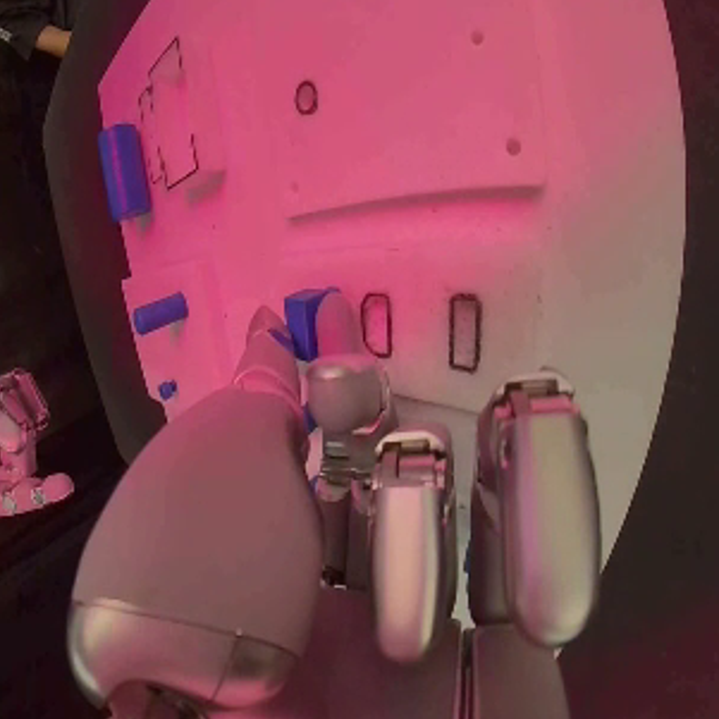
What's the camera's distance to the spot at <209, 204> in mm? 181
Say the depth of the spot at <457, 134>. Answer in mm. 102
Given 300 millimetres, is the spot at <493, 299> nearer the camera than that? Reply YES or NO. YES
Tell me how far into the scene the spot at <486, 182> sits, measured from the camera. Answer in mm. 103
I'd like to know which is nearer the camera: the spot at <44, 619> or the spot at <65, 96>. spot at <65, 96>
